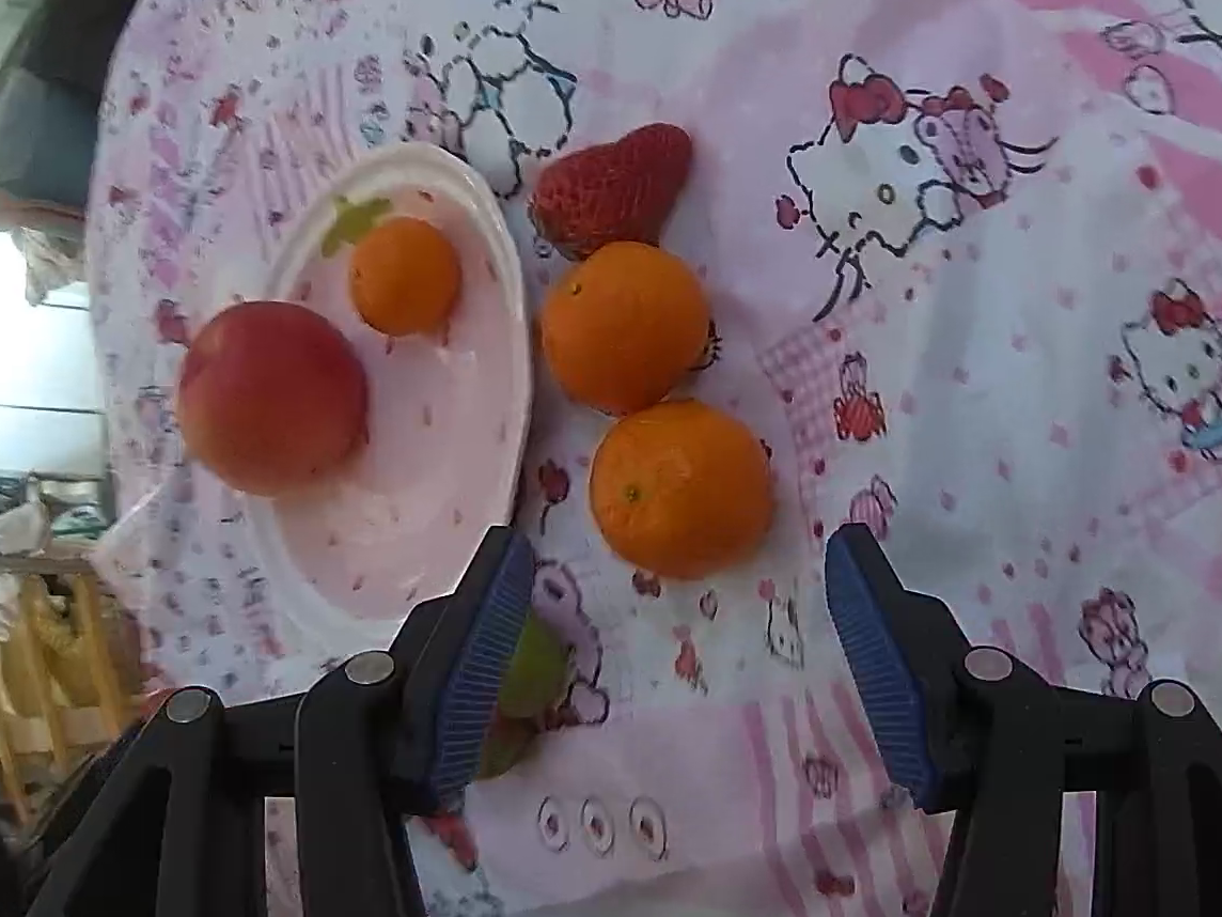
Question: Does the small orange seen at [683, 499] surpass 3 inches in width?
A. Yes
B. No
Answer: B. No

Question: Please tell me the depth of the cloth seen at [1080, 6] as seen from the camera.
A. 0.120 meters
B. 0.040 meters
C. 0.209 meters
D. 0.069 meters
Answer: A. 0.120 meters

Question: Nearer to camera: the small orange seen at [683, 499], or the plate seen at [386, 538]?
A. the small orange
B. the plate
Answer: A. the small orange

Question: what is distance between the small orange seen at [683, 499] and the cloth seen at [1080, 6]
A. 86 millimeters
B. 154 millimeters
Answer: B. 154 millimeters

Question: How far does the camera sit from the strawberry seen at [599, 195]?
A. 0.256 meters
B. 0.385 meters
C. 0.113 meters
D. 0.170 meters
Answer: D. 0.170 meters

